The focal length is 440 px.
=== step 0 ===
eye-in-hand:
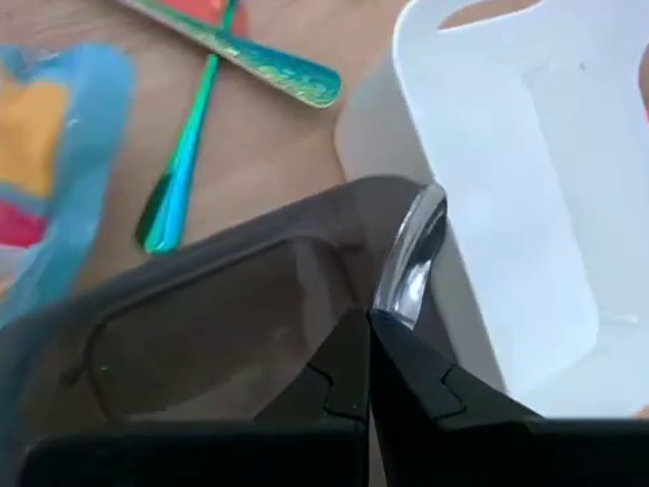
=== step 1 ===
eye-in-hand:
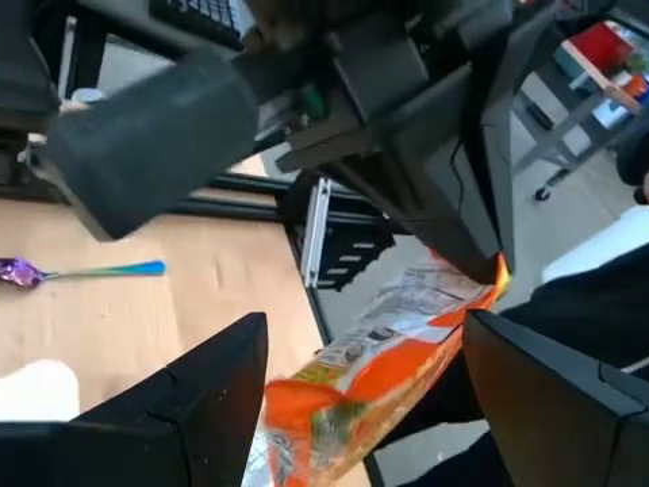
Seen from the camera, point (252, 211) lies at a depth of 25 inches.
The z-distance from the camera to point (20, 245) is 17 inches.
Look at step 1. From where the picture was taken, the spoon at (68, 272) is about 18 inches away.
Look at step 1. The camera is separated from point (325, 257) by 30 inches.
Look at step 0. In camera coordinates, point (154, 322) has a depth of 6 inches.
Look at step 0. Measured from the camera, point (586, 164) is 9 inches away.
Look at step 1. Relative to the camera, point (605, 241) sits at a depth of 116 inches.
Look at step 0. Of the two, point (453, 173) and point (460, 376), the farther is point (453, 173).
